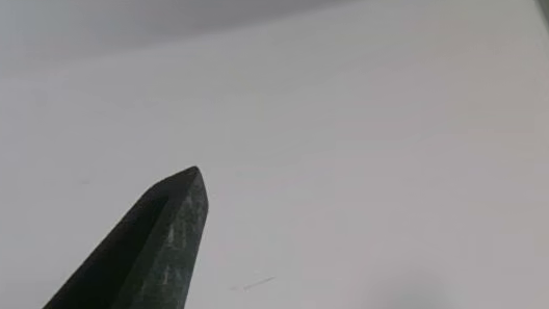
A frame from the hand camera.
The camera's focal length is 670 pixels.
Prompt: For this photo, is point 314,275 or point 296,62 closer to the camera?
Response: point 314,275

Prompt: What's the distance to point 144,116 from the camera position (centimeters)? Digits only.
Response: 30.3

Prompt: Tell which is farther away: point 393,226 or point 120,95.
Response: point 120,95

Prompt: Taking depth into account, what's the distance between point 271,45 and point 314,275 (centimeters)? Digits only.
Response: 11.4

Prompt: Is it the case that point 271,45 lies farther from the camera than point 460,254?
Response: Yes.

